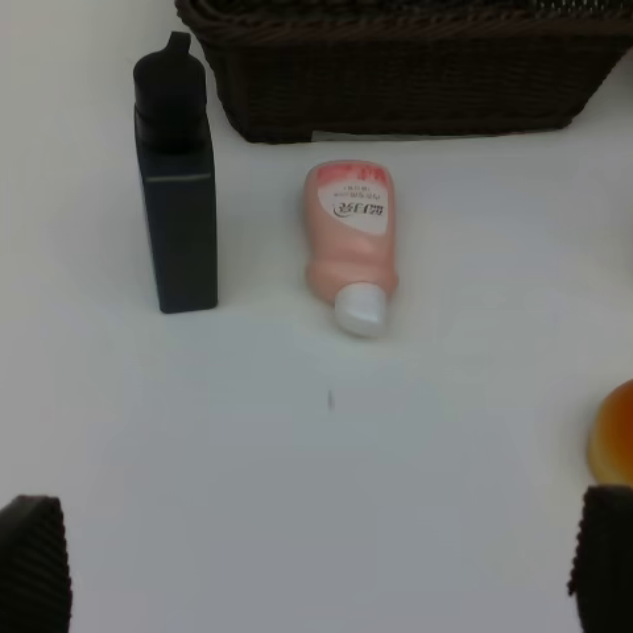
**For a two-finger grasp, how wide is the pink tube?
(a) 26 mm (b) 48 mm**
(b) 48 mm

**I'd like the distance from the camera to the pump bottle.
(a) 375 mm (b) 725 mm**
(a) 375 mm

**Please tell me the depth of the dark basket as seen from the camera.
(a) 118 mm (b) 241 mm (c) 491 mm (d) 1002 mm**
(c) 491 mm

